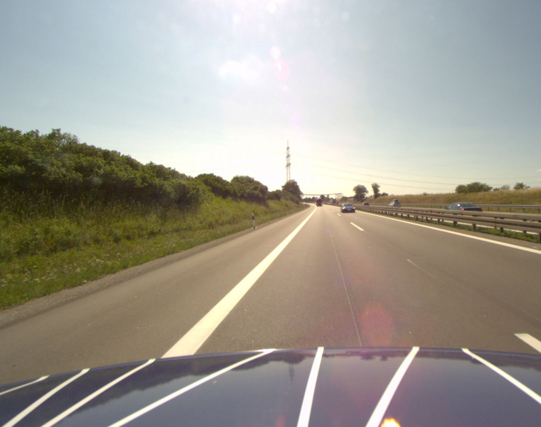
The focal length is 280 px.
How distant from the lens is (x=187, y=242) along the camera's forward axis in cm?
1380

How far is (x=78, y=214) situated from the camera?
12144 millimetres

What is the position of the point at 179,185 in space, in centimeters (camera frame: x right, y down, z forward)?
(-554, -179, 1947)

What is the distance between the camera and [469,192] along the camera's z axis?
47304mm

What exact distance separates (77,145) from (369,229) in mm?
15175

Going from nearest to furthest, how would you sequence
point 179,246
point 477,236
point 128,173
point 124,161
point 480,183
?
point 477,236, point 179,246, point 128,173, point 124,161, point 480,183

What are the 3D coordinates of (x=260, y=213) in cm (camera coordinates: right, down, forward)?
(-83, -2, 3634)

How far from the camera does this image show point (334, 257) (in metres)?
8.40

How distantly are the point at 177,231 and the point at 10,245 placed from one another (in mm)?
7426

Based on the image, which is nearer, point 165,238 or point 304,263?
point 304,263

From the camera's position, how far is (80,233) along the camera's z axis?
36.6 feet

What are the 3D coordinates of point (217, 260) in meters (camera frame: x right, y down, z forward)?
(-1.52, 1.47, 9.32)

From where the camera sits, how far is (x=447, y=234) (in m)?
11.9

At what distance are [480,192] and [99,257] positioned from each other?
56050mm

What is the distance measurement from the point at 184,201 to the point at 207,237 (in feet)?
18.1

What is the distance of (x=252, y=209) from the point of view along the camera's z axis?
35.6 meters

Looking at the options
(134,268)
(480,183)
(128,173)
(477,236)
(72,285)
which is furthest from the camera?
(480,183)

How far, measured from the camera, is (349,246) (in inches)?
399

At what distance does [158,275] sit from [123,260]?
370cm

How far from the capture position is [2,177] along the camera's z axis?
10.4 metres

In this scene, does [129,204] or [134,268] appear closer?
[134,268]

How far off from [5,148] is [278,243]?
10.5 meters

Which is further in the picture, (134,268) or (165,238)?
(165,238)
